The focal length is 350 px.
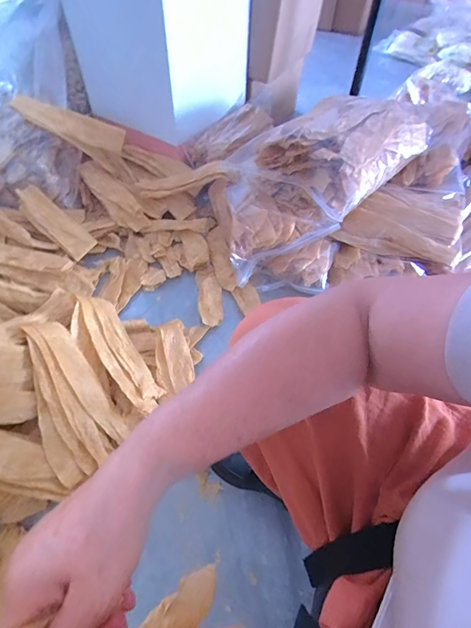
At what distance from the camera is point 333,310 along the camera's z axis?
0.28 metres

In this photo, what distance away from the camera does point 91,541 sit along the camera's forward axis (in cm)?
19.5

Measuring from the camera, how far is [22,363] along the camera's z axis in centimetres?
67.2

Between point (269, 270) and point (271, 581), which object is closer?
point (271, 581)

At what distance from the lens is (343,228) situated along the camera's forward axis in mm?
1003

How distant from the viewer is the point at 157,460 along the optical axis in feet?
0.71

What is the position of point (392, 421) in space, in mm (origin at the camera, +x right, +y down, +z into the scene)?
(152, 104, 339)

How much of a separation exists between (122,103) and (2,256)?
0.67 meters

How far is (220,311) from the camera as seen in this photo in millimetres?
967

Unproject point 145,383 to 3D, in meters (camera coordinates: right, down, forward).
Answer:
(-0.200, 0.155, 0.781)

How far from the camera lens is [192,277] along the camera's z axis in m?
1.05

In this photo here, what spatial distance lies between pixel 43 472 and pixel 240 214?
760 millimetres

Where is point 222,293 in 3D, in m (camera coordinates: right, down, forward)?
(-0.037, -0.058, 1.012)

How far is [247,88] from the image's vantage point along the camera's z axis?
1.38 meters

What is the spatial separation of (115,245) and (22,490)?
0.72 metres

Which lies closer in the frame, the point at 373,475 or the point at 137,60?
the point at 373,475

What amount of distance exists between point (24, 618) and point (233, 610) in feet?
1.79

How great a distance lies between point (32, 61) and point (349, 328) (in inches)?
54.14

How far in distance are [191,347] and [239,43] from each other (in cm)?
116.8

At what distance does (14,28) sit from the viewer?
1077 mm

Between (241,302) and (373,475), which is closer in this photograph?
(373,475)

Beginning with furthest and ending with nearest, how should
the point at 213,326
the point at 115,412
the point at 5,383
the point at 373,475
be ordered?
the point at 213,326 > the point at 115,412 > the point at 5,383 > the point at 373,475

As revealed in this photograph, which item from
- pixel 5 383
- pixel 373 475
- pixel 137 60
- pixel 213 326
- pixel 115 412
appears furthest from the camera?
pixel 137 60
